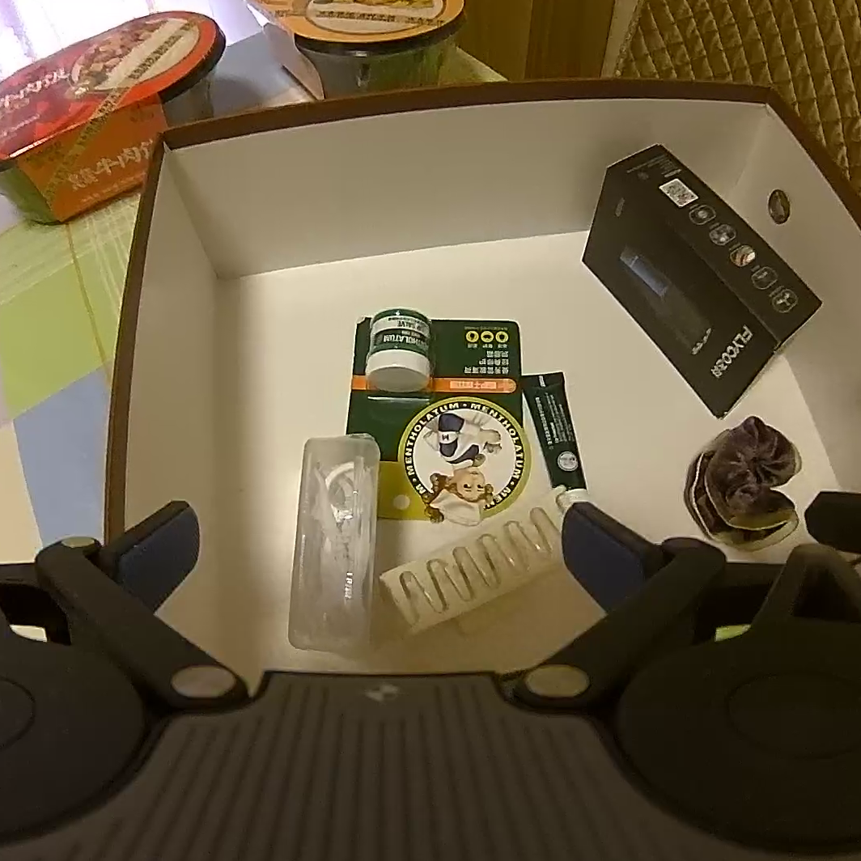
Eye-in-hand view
Which direction, left or right as seen in the image, should the dark tube located at (558, 434) be nudged to get it closer to the small jar located at (399, 350)?

left

If I put my fingers on the right side of the purple scrunchie located at (744, 486), from the camera's view, are they between the purple scrunchie located at (744, 486) and the green Mentholatum card located at (449, 447)?

no

After a 90-degree counterclockwise rotation of the image, is the dark tube located at (558, 434) positioned below or above the purple scrunchie located at (744, 486)?

below

